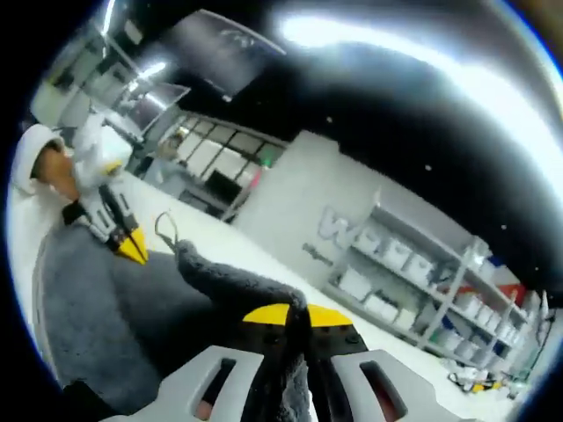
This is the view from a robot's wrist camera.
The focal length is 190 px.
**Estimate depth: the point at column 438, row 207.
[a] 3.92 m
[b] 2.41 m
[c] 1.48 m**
b

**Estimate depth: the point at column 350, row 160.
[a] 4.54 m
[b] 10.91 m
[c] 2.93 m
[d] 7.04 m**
c

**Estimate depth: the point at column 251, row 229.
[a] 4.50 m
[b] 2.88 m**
b

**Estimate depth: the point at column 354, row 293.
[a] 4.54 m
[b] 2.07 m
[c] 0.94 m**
b

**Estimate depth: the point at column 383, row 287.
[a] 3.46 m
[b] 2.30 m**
b

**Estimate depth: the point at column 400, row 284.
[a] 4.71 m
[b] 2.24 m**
b

